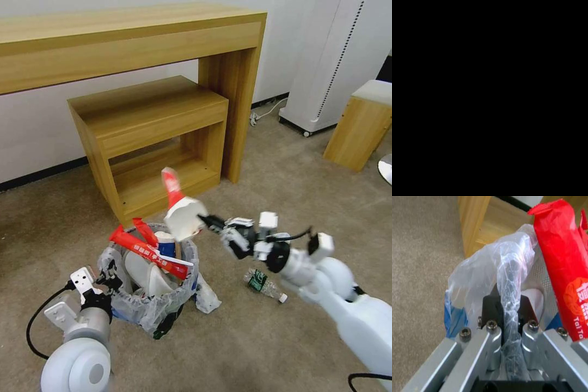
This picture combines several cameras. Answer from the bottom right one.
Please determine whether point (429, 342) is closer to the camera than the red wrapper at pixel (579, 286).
No

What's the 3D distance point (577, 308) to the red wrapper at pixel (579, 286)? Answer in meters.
My estimate is 0.020 m.

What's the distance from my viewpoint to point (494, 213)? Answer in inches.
It's about 31.3 in away.

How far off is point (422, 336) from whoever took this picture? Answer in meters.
Its depth is about 0.414 m.

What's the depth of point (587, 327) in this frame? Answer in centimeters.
15.0 cm or so.

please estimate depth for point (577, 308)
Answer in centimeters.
That's 15.0 cm.

